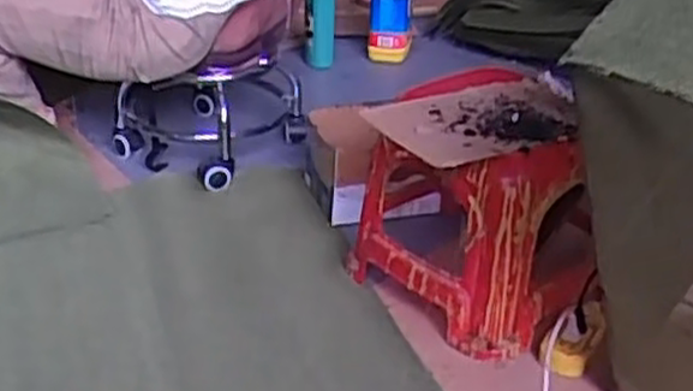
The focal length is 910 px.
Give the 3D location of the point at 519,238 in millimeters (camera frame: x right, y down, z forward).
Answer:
(214, 54, 1150)

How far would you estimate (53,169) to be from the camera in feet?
4.845

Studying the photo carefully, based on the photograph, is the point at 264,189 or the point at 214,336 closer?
the point at 214,336

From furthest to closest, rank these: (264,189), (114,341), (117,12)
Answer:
(264,189) > (117,12) > (114,341)

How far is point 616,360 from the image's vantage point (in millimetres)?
1037

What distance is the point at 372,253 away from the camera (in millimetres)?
1309

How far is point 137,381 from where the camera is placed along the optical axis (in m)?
1.116

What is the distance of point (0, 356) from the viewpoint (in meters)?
1.130

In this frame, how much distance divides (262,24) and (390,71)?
0.650 m

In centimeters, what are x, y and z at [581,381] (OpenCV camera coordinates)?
(29.1, 23.1, 115.5)

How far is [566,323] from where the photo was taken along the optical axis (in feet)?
3.791

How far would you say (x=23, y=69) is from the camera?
1.391 metres

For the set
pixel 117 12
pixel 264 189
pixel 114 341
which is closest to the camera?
pixel 114 341

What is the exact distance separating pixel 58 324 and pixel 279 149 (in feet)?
1.961

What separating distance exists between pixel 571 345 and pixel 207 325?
47.2 centimetres

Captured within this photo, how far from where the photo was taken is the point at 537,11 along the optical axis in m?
2.124

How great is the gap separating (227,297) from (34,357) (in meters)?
0.273

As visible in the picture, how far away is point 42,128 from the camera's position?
149.9 centimetres

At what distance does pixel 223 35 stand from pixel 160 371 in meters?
0.558

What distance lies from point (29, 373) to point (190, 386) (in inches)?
8.03

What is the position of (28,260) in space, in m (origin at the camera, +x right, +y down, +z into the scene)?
(-0.462, 0.094, 1.290)

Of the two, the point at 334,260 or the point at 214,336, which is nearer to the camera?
the point at 214,336

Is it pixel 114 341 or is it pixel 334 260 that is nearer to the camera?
pixel 114 341
